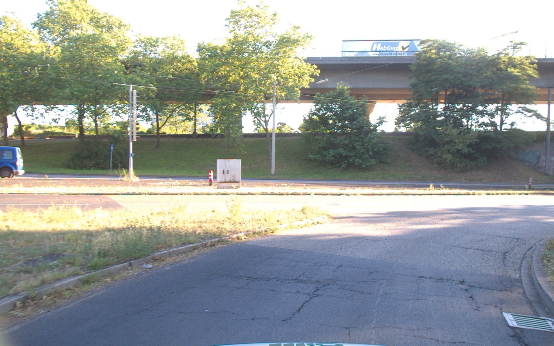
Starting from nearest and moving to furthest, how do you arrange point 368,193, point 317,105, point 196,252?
point 196,252, point 368,193, point 317,105

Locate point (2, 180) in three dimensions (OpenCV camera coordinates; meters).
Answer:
(-15.50, 0.52, 25.85)

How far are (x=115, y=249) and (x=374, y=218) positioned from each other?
9683 millimetres

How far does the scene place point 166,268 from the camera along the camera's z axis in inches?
274

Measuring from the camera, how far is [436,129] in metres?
53.3

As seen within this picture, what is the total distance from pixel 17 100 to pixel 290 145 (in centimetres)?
3073

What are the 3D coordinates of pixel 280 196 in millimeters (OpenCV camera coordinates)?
(-69, 1180, 22256)

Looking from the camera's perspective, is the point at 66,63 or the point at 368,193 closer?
the point at 368,193

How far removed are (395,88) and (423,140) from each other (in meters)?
12.9

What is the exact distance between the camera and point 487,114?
52.1 metres

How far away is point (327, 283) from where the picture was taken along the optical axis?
6.52 m

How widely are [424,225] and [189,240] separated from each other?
24.8ft

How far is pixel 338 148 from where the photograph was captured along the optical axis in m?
51.5

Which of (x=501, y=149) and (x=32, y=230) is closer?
(x=32, y=230)

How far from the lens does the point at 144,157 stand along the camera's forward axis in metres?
53.9

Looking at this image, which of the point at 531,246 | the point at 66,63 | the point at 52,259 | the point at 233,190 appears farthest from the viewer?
the point at 66,63

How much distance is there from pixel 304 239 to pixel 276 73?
4054 cm

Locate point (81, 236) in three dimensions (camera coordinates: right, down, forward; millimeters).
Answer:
(-3560, 1115, 8275)

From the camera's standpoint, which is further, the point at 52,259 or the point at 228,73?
the point at 228,73

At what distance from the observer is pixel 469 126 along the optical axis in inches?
2265

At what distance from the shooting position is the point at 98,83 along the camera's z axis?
42.9 metres

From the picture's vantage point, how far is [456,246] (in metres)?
10.0

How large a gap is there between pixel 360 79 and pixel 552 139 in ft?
83.3
